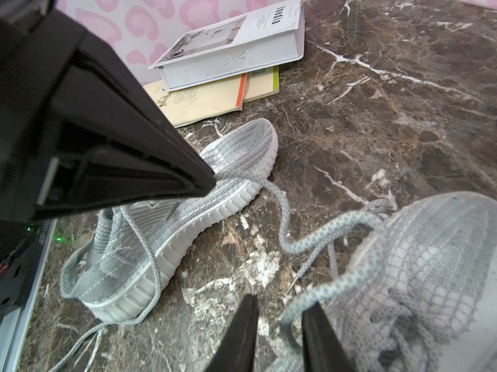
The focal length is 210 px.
- With the camera turning rightward, would whatever is at the centre of the current view leave the shot later or earlier than the shoe @ column 115, row 285?
a. earlier b. later
- b
- If the shoe @ column 115, row 285 were pushed directly away from the yellow booklet @ column 204, row 101, would it move to the left or right in the image?
a. left b. right
- a
- Scanning the photo bottom row first and moving up, which gets encountered earlier, the yellow booklet @ column 204, row 101 or the shoe @ column 115, row 285?
a. the shoe b. the yellow booklet
- a
- Comparing closeness to the camera, which of these claims is a mistake: the yellow booklet @ column 204, row 101 is nearer or the shoe @ column 115, row 285 is nearer?
a. the shoe is nearer b. the yellow booklet is nearer
- b
